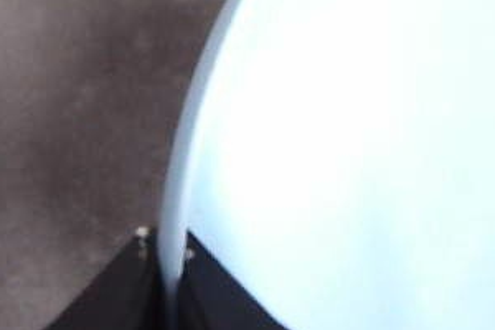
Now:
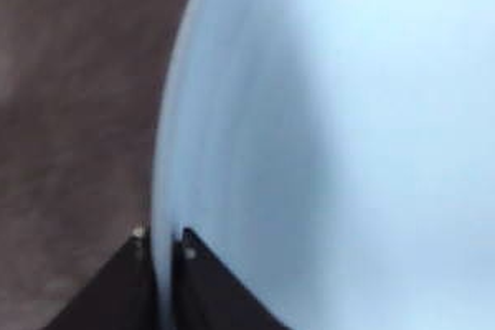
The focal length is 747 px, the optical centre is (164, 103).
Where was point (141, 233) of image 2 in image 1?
on the gripper
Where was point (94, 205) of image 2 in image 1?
[30, 236]
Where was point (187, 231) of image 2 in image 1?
on the gripper
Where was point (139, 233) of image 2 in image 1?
on the gripper
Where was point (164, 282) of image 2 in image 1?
on the gripper
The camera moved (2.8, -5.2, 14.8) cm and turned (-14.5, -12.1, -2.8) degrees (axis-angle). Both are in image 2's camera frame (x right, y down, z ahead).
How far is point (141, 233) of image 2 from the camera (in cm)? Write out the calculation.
Same point in image 1: it moves with the camera, so can't triangulate
Estimated depth ≈ 12.8 cm
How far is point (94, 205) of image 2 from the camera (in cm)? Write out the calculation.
Same point in image 1: (30, 236)
Lens distortion: small
Without the rotation = (30, 236) rotated by (14.5, 12.1, 2.8) degrees = (189, 42)
Parallax in y = 42 - 205 = -163 px
Pixels from centre = 42 - 103 = -61 px
Depth = (focal length · move down - pixels from centre · move ahead) / parallax = (747 · (-5.2) - (-61) · 14.8) / (-163) = (-3884.4 - (-902.8)) / (-163) = -2981.6 / (-163) = 18.3 cm
